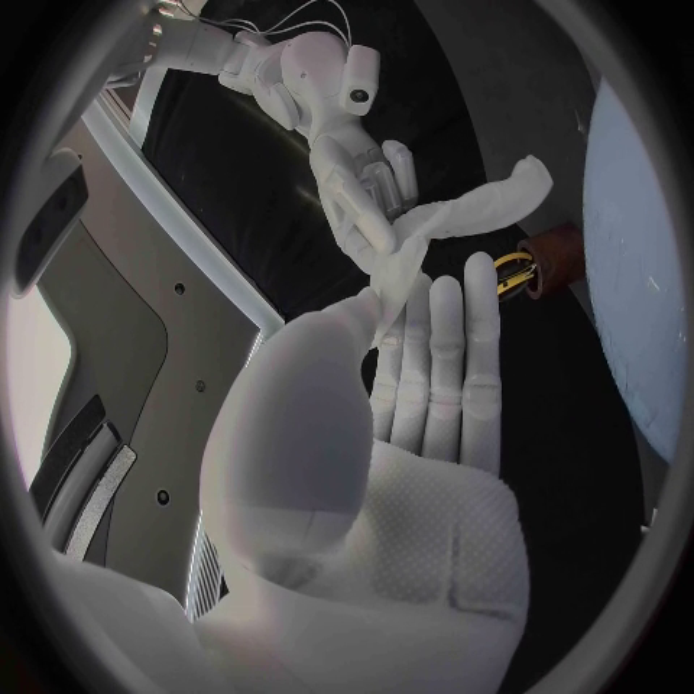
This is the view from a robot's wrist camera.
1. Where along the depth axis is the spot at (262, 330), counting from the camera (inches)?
65.4 in
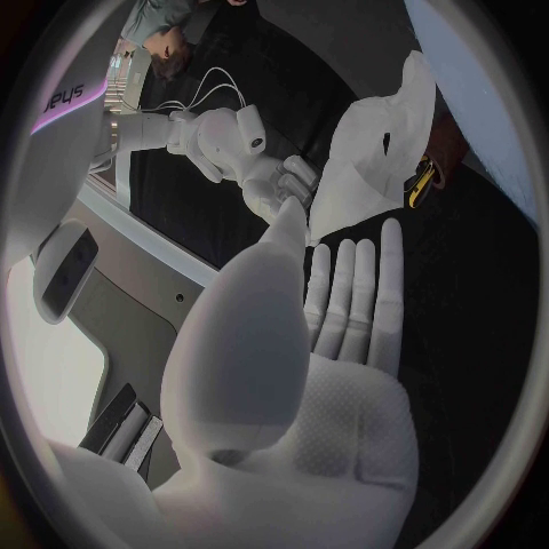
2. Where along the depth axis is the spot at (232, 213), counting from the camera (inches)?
49.0 in
